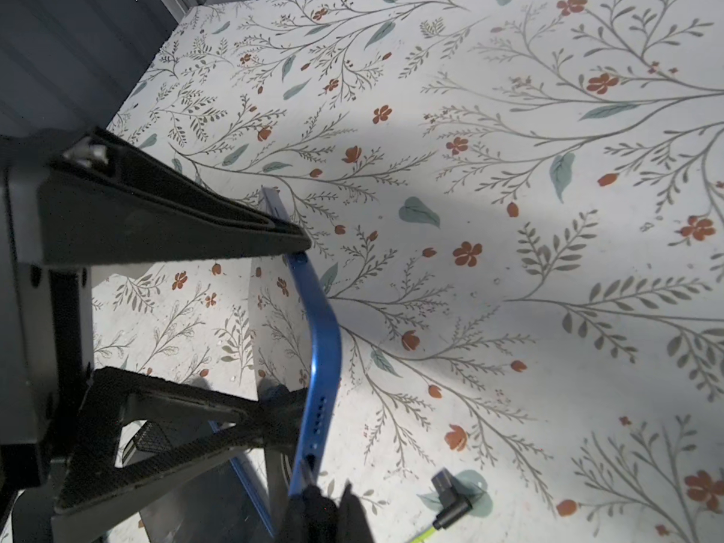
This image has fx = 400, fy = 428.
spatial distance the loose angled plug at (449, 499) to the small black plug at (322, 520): 13 cm
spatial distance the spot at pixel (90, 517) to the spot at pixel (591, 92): 33 cm
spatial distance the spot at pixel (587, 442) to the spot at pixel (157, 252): 19 cm
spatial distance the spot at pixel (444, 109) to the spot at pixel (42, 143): 27 cm
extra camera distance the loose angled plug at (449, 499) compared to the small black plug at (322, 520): 11 cm
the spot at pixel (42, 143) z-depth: 9 cm
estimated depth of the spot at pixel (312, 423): 11 cm
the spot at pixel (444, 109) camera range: 31 cm
